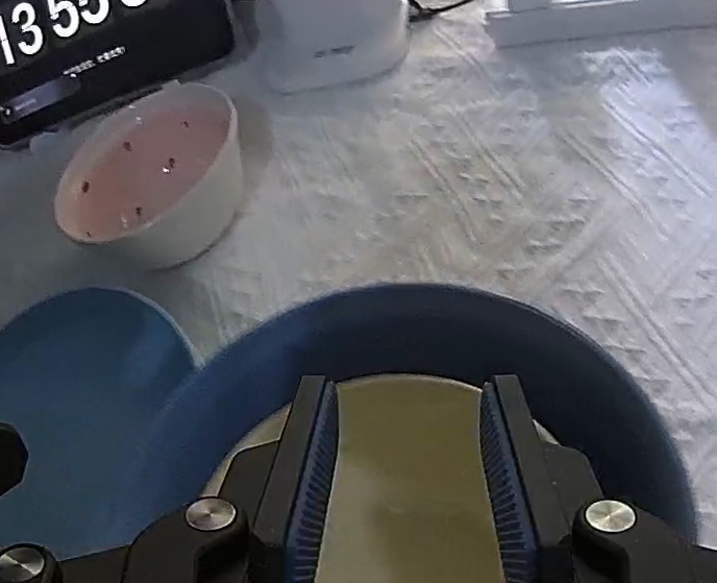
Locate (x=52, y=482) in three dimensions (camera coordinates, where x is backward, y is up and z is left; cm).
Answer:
(-29.2, -10.0, 15.7)

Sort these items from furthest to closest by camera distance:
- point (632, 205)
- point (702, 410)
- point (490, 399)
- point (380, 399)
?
point (632, 205)
point (702, 410)
point (380, 399)
point (490, 399)

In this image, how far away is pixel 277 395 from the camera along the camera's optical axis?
21.1 cm

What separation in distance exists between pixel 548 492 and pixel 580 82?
0.31m

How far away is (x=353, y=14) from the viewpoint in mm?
401

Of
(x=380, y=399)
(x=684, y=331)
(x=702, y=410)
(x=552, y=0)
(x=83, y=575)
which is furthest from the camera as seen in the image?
(x=552, y=0)

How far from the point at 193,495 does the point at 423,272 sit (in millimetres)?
153

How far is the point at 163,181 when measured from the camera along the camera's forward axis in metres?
0.39

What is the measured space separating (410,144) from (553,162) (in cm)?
8.4

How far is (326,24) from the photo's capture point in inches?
16.05

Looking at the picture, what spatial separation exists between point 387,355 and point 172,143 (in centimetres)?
24.6

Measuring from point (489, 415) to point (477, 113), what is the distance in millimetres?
273

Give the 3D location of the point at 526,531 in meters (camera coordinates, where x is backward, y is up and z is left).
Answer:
(-0.079, -0.032, -0.022)

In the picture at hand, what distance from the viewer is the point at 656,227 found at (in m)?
0.27

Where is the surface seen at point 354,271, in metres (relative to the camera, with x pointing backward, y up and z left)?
(-0.313, 0.010, 0.002)

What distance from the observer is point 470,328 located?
0.19 m

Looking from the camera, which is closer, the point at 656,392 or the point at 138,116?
the point at 656,392

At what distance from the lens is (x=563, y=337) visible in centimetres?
16.8

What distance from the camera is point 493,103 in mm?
349

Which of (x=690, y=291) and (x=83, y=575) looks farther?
(x=690, y=291)

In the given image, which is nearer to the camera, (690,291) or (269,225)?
(690,291)

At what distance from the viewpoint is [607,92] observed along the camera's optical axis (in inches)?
12.78

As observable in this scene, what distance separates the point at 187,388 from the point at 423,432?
0.08 meters
